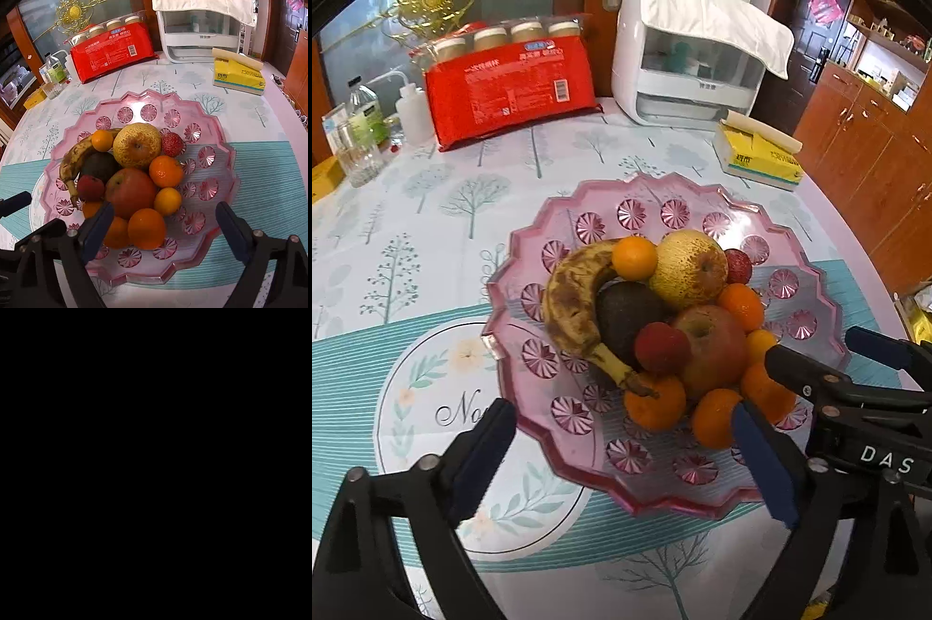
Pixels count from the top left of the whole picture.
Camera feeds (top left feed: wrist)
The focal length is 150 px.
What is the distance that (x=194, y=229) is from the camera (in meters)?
0.134

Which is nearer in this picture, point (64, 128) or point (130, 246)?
point (130, 246)

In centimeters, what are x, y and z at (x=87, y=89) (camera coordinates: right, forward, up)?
(-23.7, 43.6, 22.6)

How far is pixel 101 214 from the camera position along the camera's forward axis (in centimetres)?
9.4

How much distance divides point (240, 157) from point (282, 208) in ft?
0.387

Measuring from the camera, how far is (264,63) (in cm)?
179.5

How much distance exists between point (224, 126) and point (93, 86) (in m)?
0.436

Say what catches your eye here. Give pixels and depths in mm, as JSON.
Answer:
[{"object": "tablecloth", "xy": [271, 170], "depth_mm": 188}, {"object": "pink plate", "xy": [194, 247], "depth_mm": 112}]

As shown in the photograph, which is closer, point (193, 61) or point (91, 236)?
point (91, 236)

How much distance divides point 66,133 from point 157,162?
0.572 feet

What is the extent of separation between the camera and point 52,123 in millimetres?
384

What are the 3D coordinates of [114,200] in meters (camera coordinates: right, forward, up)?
(-0.047, 0.158, -0.053)

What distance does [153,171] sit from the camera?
179mm

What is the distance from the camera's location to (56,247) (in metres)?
0.057

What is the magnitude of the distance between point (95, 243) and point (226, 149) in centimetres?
15.8

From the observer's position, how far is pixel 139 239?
0.125 metres

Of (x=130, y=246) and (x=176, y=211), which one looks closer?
(x=130, y=246)

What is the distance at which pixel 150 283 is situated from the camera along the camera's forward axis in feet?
0.308
